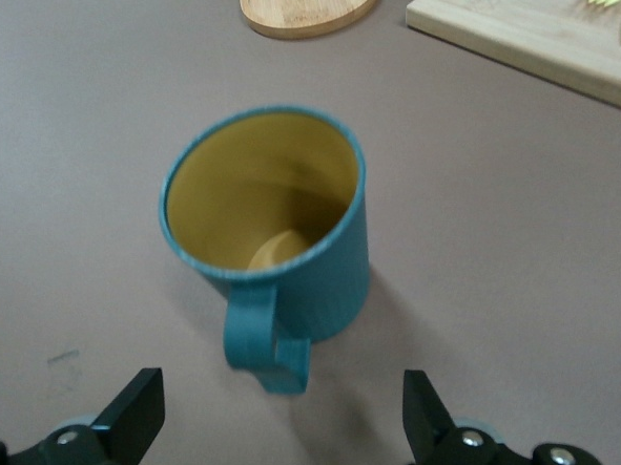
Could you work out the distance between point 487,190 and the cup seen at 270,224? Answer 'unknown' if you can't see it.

About 135 mm

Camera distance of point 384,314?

About 222 mm

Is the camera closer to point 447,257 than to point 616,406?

No

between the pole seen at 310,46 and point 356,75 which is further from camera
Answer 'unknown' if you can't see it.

unknown

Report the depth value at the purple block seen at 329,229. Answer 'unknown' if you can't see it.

unknown

